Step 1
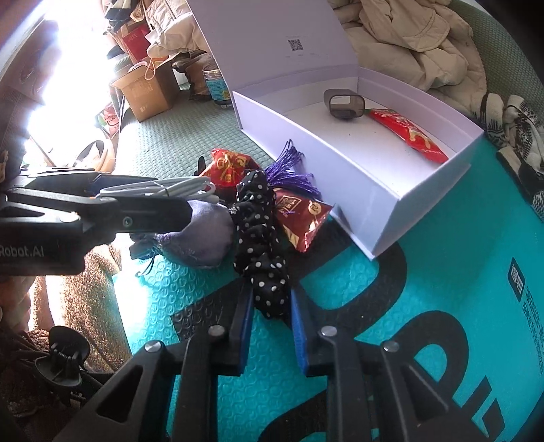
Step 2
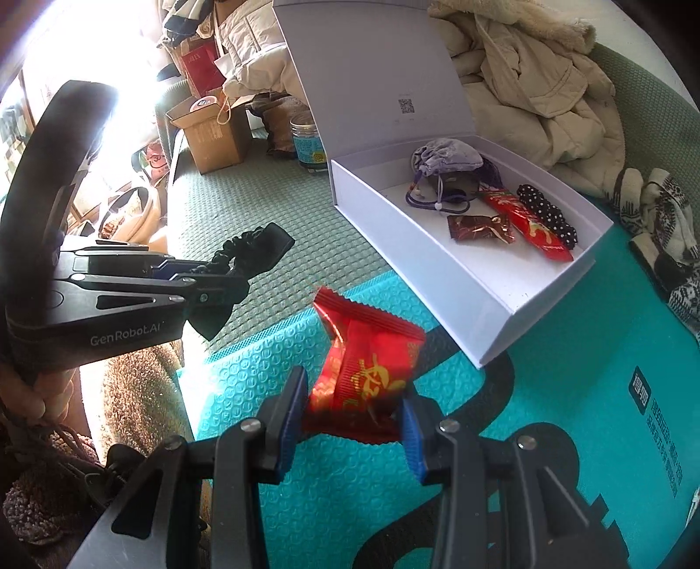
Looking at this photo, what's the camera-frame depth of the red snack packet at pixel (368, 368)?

Somewhere near 9.8 centimeters.

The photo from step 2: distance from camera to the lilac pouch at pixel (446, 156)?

Depth: 22.1 centimeters.

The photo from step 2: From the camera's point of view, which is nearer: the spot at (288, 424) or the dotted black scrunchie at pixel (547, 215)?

The spot at (288, 424) is in front.

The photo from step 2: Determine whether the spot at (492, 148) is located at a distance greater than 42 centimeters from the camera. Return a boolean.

false

